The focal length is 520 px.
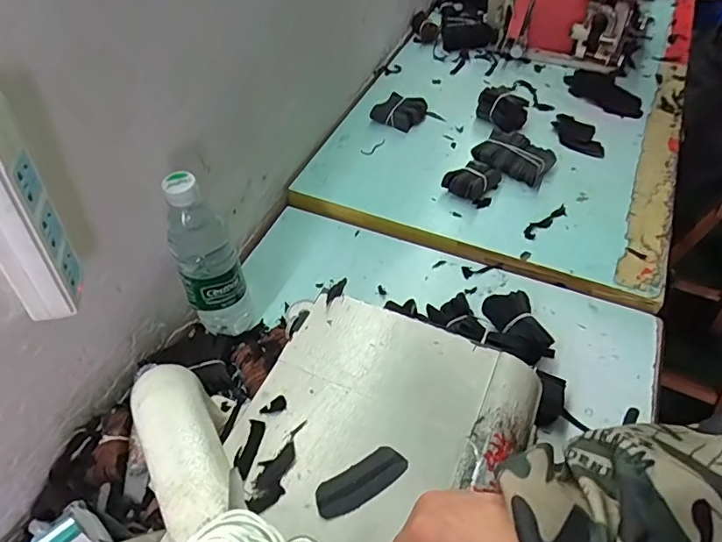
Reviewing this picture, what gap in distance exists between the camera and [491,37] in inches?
42.15

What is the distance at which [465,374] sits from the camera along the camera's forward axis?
440 mm

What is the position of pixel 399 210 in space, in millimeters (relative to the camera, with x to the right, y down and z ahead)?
(57, -88, 761)

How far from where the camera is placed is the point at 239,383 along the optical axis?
59.2 centimetres

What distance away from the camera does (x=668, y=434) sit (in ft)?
1.01

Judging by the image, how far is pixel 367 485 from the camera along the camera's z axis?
383 millimetres

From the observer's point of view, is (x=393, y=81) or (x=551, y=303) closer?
(x=551, y=303)

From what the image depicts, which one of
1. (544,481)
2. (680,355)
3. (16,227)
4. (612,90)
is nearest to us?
(544,481)

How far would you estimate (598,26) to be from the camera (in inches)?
37.50

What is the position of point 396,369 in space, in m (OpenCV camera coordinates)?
(0.031, 0.085, 0.444)

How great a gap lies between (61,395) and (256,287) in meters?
0.26

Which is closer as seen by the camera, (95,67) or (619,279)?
(95,67)

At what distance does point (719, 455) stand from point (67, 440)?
56.3cm

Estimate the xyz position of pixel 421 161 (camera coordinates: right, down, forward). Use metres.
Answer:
(0.098, -0.176, 0.834)

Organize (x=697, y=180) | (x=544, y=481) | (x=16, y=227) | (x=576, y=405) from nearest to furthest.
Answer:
(x=544, y=481) → (x=16, y=227) → (x=576, y=405) → (x=697, y=180)

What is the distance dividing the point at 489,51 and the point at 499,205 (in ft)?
1.52

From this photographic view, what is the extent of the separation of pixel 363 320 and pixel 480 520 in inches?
9.11

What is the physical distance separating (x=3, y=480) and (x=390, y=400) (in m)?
0.36

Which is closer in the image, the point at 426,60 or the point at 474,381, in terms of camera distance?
the point at 474,381

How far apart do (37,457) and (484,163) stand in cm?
67.8

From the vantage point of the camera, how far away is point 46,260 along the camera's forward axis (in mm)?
371

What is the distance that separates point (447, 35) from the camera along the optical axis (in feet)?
3.55

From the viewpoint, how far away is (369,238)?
0.75m
